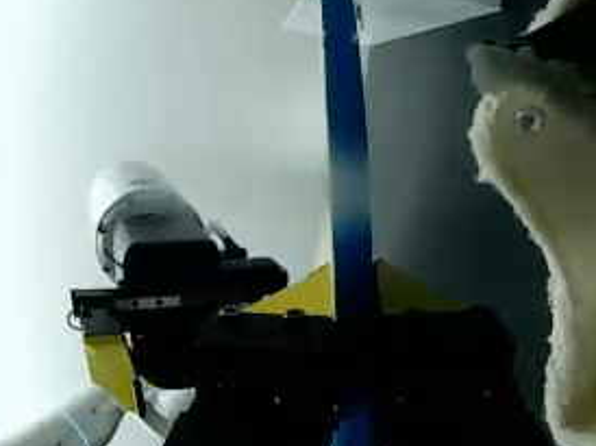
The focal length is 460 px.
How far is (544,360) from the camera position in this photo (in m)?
0.228

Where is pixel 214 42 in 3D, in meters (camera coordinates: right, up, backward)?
(-0.281, 0.565, -1.379)

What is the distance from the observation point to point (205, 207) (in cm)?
156.8

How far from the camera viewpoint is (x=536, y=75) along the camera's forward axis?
2.65 inches

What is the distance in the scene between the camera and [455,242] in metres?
0.351

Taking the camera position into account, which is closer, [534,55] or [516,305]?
[534,55]

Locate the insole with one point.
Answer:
[340, 218]

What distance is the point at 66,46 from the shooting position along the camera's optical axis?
1345mm

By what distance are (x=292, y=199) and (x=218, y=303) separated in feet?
4.300

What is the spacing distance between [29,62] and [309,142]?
1.043 m

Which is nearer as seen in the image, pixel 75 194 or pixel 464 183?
pixel 464 183

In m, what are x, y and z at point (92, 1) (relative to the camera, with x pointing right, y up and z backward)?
(-0.718, 0.687, -1.301)

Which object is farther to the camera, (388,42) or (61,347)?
(61,347)

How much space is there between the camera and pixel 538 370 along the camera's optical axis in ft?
0.766

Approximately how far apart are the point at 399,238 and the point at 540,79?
1.375ft

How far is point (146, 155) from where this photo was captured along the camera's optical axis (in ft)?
4.885

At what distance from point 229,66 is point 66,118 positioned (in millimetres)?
611

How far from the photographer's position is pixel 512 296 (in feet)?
0.882
